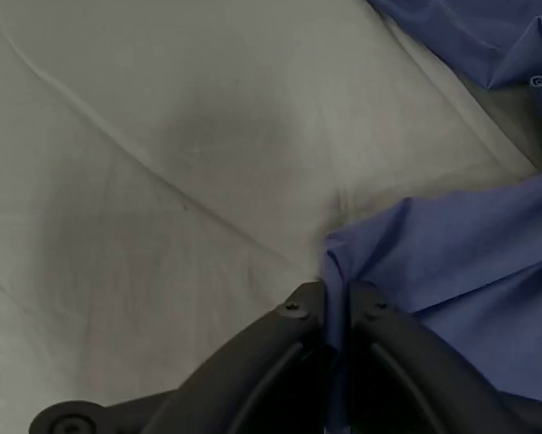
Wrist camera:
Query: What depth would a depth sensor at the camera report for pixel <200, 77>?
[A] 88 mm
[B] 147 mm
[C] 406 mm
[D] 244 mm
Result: B
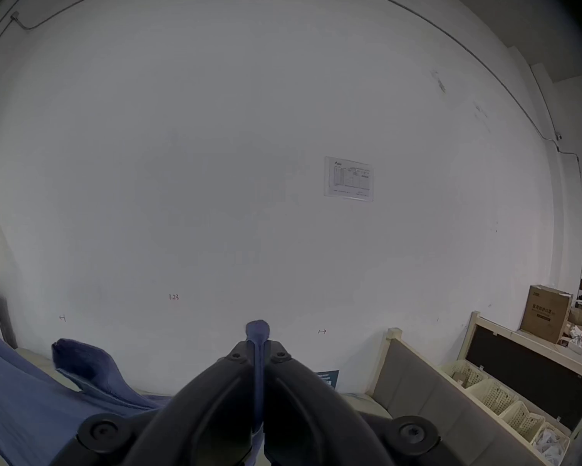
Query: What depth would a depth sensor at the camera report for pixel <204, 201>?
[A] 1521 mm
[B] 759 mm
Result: B
